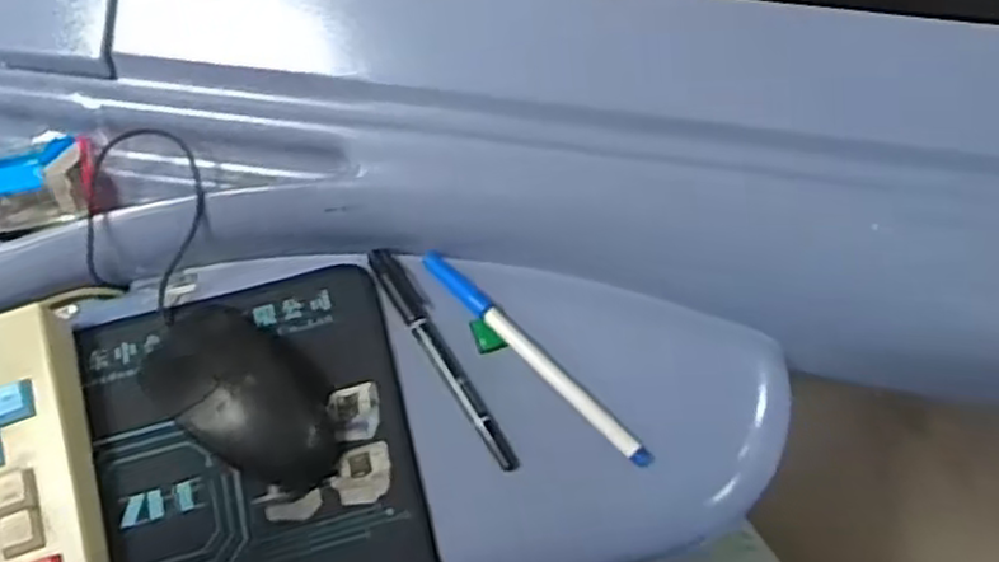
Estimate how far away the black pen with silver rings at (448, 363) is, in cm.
48.5
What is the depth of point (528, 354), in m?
0.48
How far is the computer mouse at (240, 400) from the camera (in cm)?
46.4
